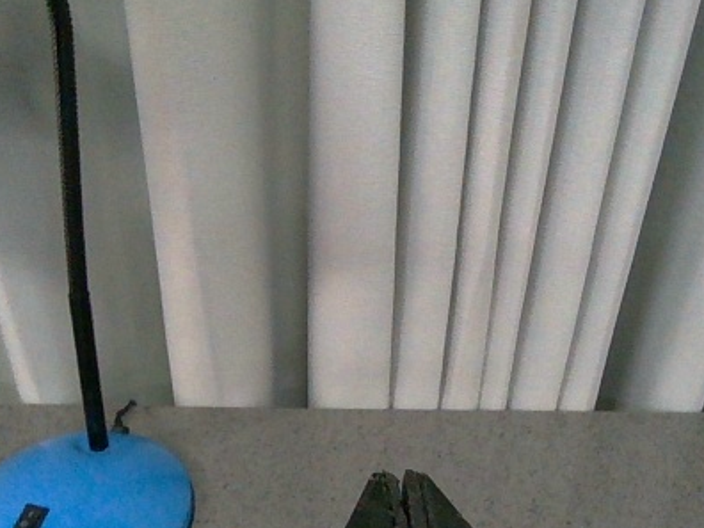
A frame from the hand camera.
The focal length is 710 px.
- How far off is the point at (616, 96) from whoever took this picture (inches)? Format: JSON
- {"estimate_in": 16}
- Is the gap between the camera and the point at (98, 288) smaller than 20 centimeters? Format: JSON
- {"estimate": false}
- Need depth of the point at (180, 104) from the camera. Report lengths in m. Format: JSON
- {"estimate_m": 0.41}
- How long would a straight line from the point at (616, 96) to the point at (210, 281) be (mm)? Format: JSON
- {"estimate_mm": 266}
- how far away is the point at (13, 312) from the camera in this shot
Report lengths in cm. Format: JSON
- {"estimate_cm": 48}
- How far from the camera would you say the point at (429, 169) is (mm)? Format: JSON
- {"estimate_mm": 427}
